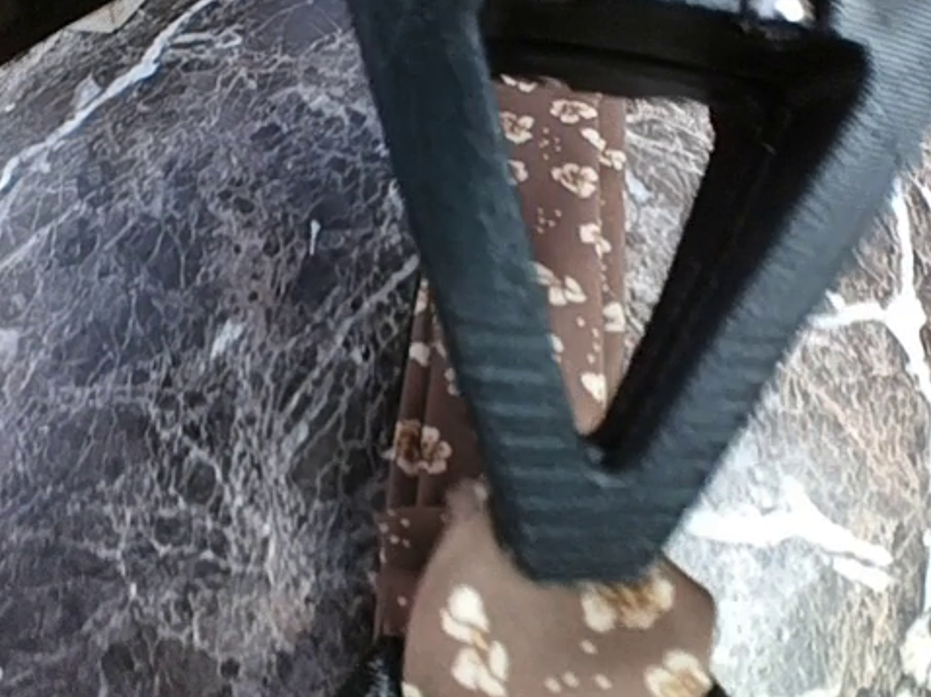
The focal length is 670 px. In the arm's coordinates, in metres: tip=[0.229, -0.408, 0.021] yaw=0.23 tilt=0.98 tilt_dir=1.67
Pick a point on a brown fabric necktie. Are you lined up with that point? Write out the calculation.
Brown fabric necktie: at (526, 676)
Where the gripper would land if lowered straight down: (529, 662)
Offset right in the image ≈ -0.006 m
Offset up in the image ≈ -0.003 m
Image right, in the arm's axes = (cos(yaw), sin(yaw)) = (cos(0.23), sin(0.23)) = (0.974, 0.228)
Image up, in the arm's axes = (-sin(yaw), cos(yaw)) = (-0.228, 0.974)
Move = offset right × image right + offset up × image up = -0.006 × (0.974, 0.228) + (-0.003) × (-0.228, 0.974) = (-0.005, -0.004) m
New position = tip + move = (0.229, -0.408) + (-0.005, -0.004) = (0.224, -0.412) m
Length of the move = √((-0.005)² + (-0.004)²) = 0.006 m
Lined up (within 0.02 m)? 0.006 < 0.02, so yes
